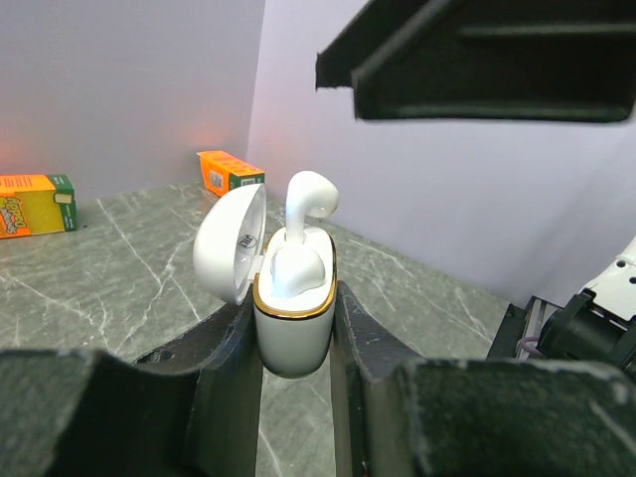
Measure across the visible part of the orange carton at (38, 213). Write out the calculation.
Real size ≈ 9.1 cm
Edge pixels: (38, 175), (38, 234)
Apparent size = 234 − 175 = 59 px
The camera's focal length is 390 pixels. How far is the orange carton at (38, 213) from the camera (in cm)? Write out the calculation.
Depth = focal length × real size ÷ apparent size = 390 × 9.1 ÷ 59 = 60.2 cm
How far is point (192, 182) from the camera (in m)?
0.886
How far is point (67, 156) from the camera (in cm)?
65.8
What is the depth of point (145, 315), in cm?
47.5
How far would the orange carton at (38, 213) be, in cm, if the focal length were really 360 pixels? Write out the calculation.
Depth = focal length × real size ÷ apparent size = 360 × 9.1 ÷ 59 = 55.5 cm
